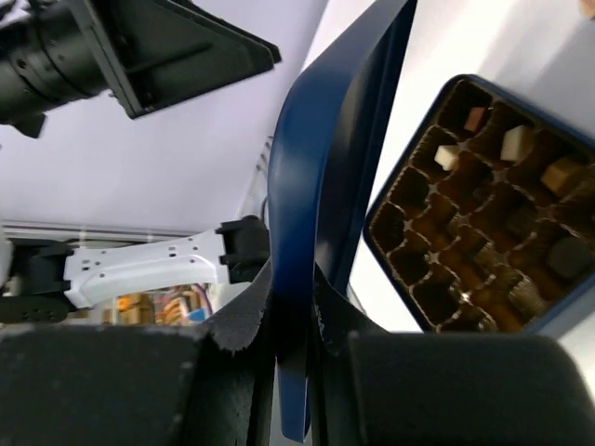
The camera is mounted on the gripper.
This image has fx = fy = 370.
measured depth of the spot at x=111, y=253 = 46.0 cm
the spot at x=28, y=205 observed depth = 68.7 cm
the spot at x=212, y=27 distance from lens = 19.6 cm
distant one of the spot at x=43, y=302, the spot at x=283, y=190 = the spot at x=43, y=302
camera range to the spot at x=360, y=300 = 47.1 cm
spatial distance the spot at x=28, y=205 to the spot at x=283, y=190 = 79.0 cm
distance from camera to the spot at x=33, y=33 = 21.8 cm
distance the spot at x=33, y=33 to the spot at x=212, y=27 = 11.5 cm
